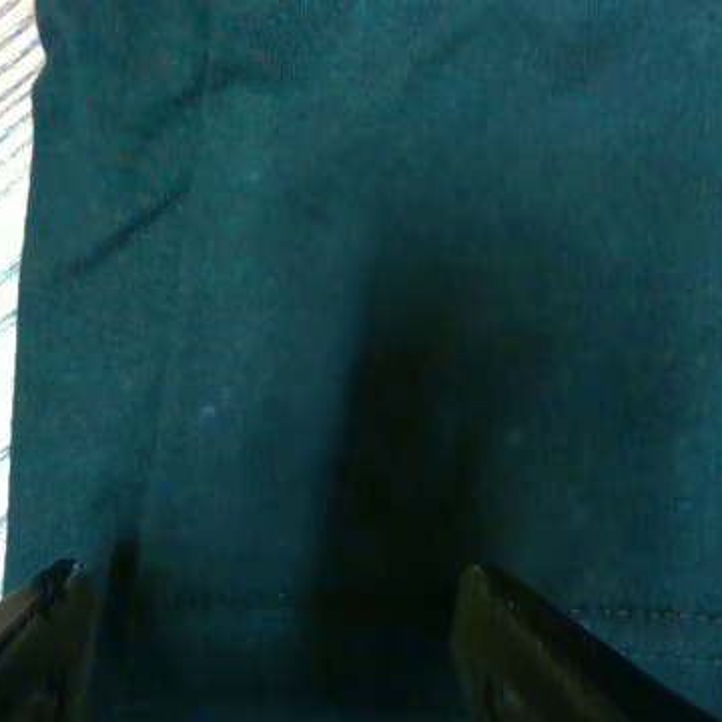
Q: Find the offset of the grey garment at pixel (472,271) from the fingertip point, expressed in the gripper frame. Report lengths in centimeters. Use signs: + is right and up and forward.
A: 3.3, 4.0, 3.2
